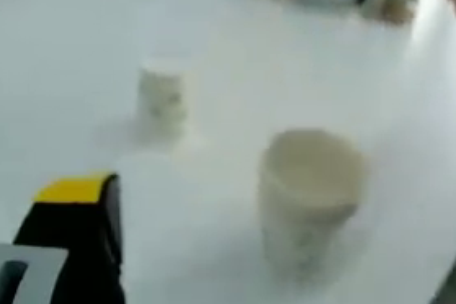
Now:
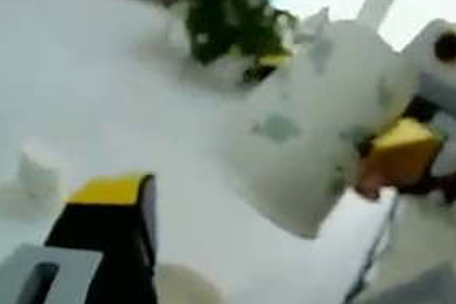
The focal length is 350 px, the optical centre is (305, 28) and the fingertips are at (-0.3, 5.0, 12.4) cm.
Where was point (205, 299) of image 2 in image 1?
[345, 156]
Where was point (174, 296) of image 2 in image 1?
[311, 162]
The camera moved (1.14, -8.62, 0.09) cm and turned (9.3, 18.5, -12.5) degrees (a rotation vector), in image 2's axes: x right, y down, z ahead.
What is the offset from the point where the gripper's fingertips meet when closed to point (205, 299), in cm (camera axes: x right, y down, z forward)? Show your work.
Match in image 1: (345, 156)
Lens distortion: too large to triangulate
Estimated depth ≈ 20.1 cm
Right of the camera ≈ -7.8 cm
Down from the camera ≈ 21.0 cm
From the fingertips = (right, down, depth) - fingertips = (-7.8, 21.0, 20.1) - (-0.3, 5.0, 12.4) = (-7.5, 16.0, 7.7) cm
Between the fingers? no
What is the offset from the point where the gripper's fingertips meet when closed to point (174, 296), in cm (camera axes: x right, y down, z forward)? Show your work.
Match in image 1: (311, 162)
Lens distortion: too large to triangulate
Estimated depth ≈ 19.2 cm
Right of the camera ≈ -10.0 cm
Down from the camera ≈ 20.3 cm
From the fingertips = (right, down, depth) - fingertips = (-10.0, 20.3, 19.2) - (-0.3, 5.0, 12.4) = (-9.7, 15.3, 6.8) cm
Between the fingers? no
